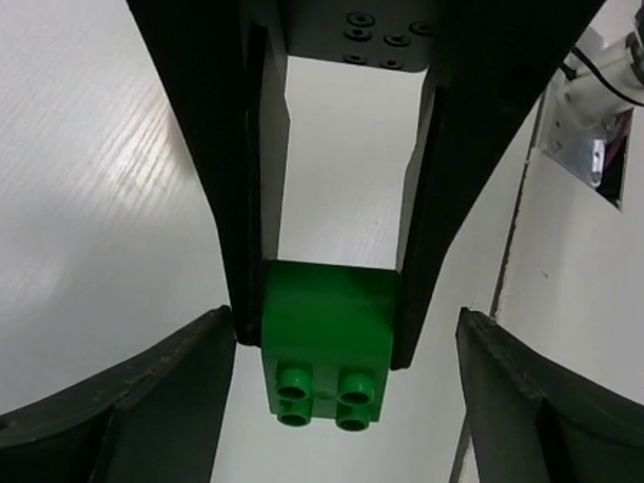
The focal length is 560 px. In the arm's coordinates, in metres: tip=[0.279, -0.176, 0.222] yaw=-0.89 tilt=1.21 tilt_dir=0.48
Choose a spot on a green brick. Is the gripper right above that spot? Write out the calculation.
Green brick: at (327, 321)
Going straight down, the gripper lands at: (343, 324)
Offset right in the picture ≈ -0.010 m
Offset up in the picture ≈ -0.002 m
Picture right, in the arm's axes = (cos(yaw), sin(yaw)) = (cos(-0.89), sin(-0.89)) = (0.629, -0.777)
Picture up, in the arm's axes = (-sin(yaw), cos(yaw)) = (0.777, 0.629)
Move = offset right * picture right + offset up * picture up = -0.010 * (0.629, -0.777) + (-0.002) * (0.777, 0.629) = (-0.008, 0.007) m
Goal = tip + move = (0.279, -0.176) + (-0.008, 0.007) = (0.271, -0.169) m
Length of the move = sqrt((-0.008)^2 + 0.007^2) = 0.011 m
Lined up (within 0.02 m)? 0.011 < 0.02, so yes
